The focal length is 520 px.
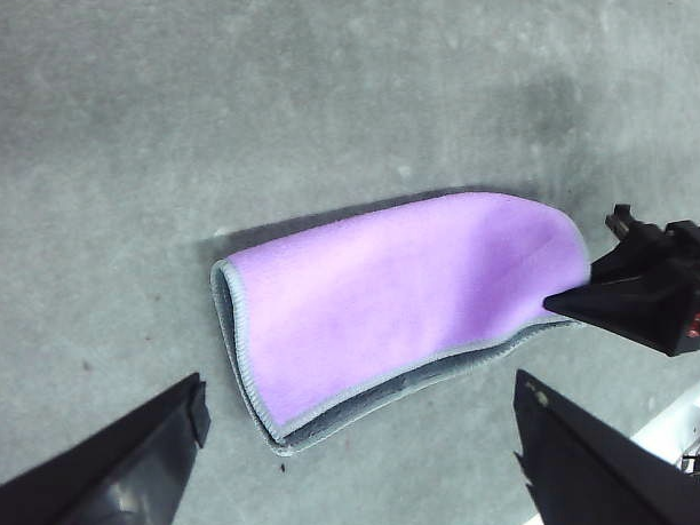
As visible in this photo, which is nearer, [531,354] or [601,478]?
[601,478]

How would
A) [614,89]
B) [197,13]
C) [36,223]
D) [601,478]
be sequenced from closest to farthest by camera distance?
[601,478], [36,223], [197,13], [614,89]

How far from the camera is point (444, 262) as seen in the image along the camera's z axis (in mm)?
333

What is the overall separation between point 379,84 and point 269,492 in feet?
0.818

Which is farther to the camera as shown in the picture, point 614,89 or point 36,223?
point 614,89

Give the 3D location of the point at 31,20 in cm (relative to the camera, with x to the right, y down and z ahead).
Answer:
(-13.4, -10.2, 22.1)

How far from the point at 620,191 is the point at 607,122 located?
6.3cm

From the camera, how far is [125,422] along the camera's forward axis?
0.099m

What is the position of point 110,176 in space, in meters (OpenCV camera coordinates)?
(-0.110, -0.039, 0.243)

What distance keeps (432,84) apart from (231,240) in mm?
170

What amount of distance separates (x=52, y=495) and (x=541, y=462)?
0.291 ft

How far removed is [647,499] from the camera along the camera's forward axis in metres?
0.075

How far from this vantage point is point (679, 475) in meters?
0.081

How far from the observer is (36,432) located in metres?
0.235

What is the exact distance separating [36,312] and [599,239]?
42.1cm

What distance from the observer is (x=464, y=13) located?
34.9 cm

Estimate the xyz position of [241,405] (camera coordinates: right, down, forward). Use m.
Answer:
(-0.059, 0.078, 0.285)

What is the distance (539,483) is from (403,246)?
0.689 ft

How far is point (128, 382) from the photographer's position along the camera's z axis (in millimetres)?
254

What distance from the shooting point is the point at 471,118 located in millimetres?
360

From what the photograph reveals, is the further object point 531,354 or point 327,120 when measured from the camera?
point 531,354

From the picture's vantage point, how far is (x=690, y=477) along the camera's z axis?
81mm

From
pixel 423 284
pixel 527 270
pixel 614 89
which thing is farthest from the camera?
pixel 614 89
